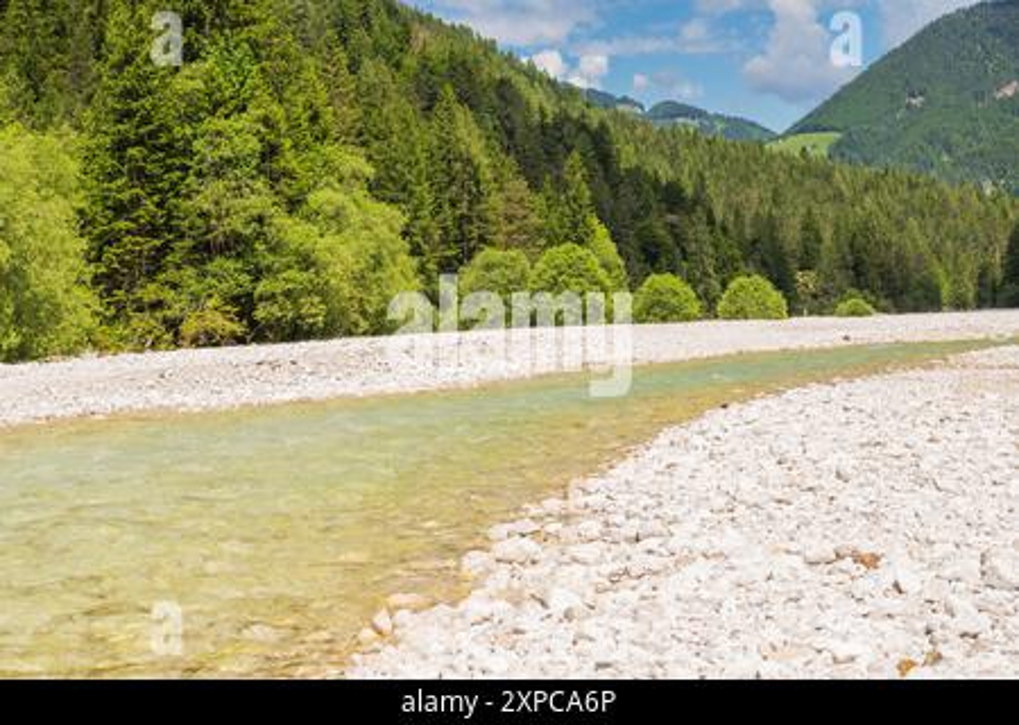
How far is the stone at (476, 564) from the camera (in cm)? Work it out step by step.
Endpoints: (460, 562), (493, 562)
Physical span ≈ 38.7 cm
Span in the image = 493 - 460 = 33 px
Focal length ≈ 900 px
Depth = focal length * physical span / span in the image = 900 * 38.7 / 33 = 1055.5 cm
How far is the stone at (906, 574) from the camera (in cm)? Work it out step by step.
Endpoints: (905, 559), (905, 594)
Physical span ≈ 30.7 cm
Span in the image = 594 - 559 = 35 px
Depth = focal length * physical span / span in the image = 900 * 30.7 / 35 = 789.4 cm
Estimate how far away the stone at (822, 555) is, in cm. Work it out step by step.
Endpoints: (803, 554), (837, 554)
Physical span ≈ 34.6 cm
Span in the image = 837 - 803 = 34 px
Depth = focal length * physical span / span in the image = 900 * 34.6 / 34 = 915.9 cm
